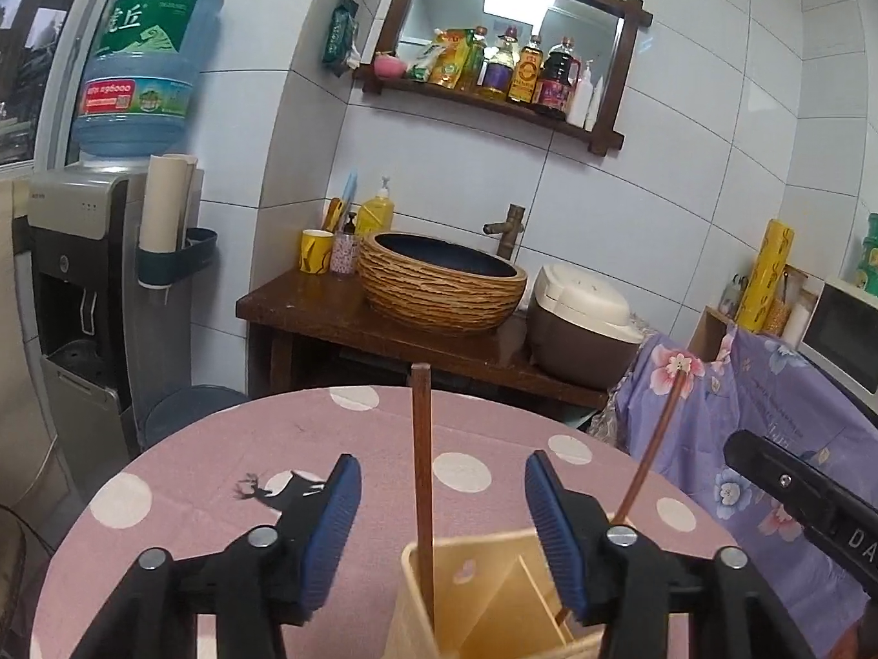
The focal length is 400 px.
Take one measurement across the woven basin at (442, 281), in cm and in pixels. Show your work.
True span ≈ 35.6 cm
Edge pixels: (355, 271), (519, 301)
Span in the image = √((519 - 355)² + (301 - 271)²) = 167 px
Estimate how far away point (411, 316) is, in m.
0.782
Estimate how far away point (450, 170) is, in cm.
102.7
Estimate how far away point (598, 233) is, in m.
1.078
